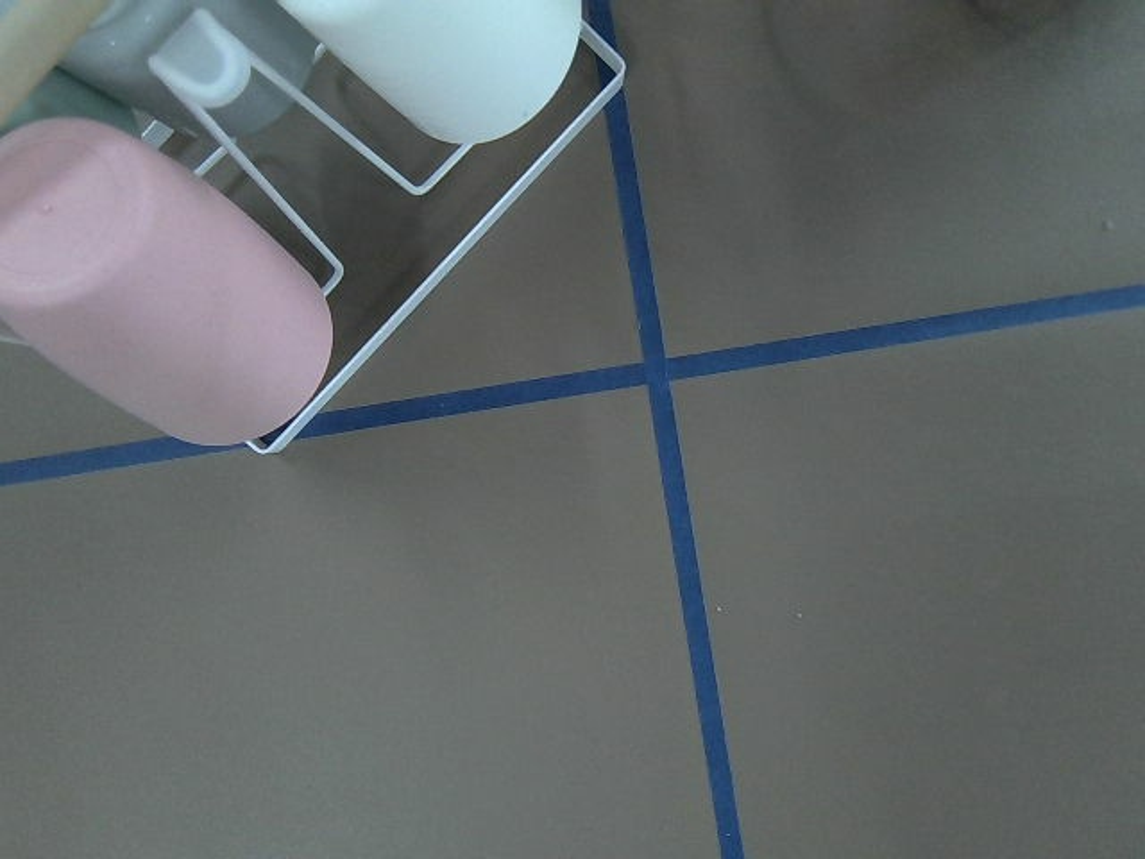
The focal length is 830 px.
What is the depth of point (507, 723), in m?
0.36
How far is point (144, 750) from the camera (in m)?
0.36
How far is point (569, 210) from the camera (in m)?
0.36
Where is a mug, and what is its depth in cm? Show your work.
Pixel: (151, 285)
Edges: (79, 382), (209, 187)
Size in pixels = sqrt((209 - 79)^2 + (382 - 187)^2) = 234 px
True size ≈ 6.6 cm
Distance from the camera = focal length * true size / size in pixels = 830 * 6.6 / 234 = 23.4 cm
